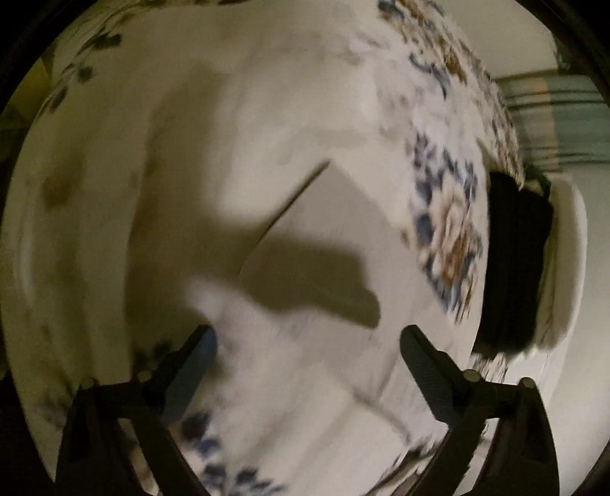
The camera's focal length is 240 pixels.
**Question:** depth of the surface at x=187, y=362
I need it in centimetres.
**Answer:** 7.8 cm

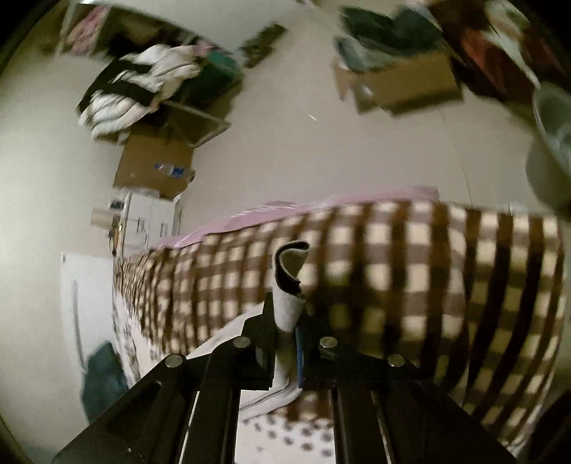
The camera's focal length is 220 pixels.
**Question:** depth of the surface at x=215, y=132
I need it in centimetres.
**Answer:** 137.7 cm

